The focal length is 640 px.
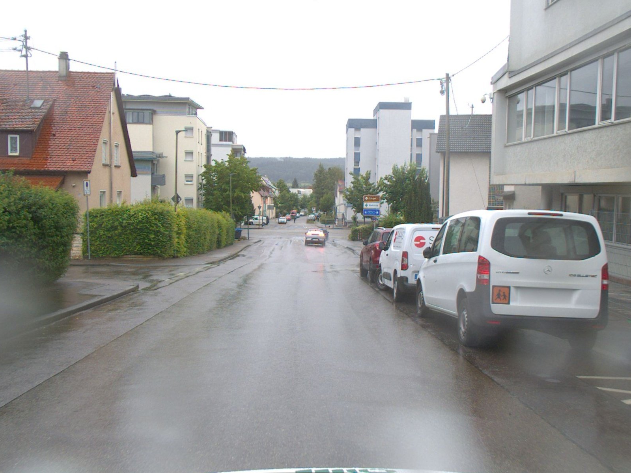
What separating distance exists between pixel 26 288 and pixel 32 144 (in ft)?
61.7

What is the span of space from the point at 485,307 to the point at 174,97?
7233 cm

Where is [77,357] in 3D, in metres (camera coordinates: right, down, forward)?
(-2.99, 1.44, 7.97)

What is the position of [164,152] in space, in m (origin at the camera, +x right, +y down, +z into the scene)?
(-18.15, -9.64, 76.56)

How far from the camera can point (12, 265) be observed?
43.2 feet

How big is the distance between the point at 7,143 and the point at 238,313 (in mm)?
24022

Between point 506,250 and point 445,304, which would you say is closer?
point 506,250

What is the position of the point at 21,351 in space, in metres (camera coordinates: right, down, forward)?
(-6.08, 2.27, 13.14)

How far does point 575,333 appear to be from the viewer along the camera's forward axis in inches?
354

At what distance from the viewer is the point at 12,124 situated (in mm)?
31152

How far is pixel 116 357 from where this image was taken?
7.99m

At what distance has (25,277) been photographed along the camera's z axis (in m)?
14.1

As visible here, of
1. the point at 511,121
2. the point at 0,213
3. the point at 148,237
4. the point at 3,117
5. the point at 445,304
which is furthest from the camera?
the point at 3,117

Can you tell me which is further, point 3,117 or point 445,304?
point 3,117

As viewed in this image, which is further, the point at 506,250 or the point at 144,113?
the point at 144,113

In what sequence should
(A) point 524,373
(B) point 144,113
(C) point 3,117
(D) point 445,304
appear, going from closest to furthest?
(A) point 524,373
(D) point 445,304
(C) point 3,117
(B) point 144,113

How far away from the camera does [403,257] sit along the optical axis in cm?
1456

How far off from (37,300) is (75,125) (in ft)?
65.1

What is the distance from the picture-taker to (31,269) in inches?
566

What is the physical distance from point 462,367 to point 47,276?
1068 cm

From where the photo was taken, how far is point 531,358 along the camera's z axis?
8.41 m

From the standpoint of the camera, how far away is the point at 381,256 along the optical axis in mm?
17864

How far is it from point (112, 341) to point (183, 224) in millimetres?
24197
